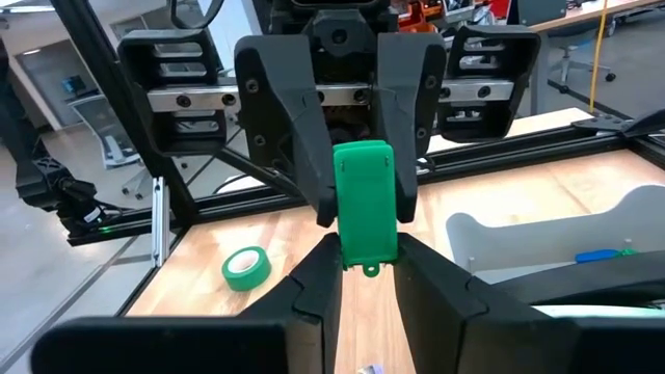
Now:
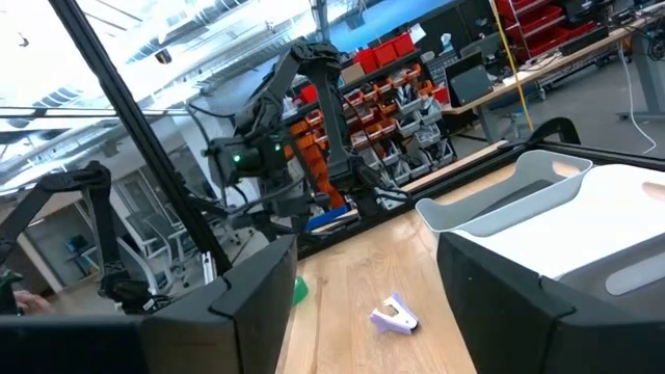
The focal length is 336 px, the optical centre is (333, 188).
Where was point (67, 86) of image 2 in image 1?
out of view
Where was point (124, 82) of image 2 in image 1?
out of view
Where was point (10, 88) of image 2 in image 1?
out of view
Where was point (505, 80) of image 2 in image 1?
[585, 4]
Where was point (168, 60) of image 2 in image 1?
out of view
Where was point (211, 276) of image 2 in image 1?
[160, 210]
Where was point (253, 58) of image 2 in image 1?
out of view
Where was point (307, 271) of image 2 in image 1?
[277, 236]
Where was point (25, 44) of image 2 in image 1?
out of view
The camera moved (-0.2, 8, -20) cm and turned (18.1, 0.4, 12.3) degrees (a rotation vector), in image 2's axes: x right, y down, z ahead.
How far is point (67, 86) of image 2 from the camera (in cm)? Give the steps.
Match in image 1: out of view, so can't triangulate
Depth by eye ≈ 378.4 cm
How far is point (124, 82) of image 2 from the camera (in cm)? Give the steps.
Match in image 1: out of view, so can't triangulate
Depth by eye ≈ 68.3 cm
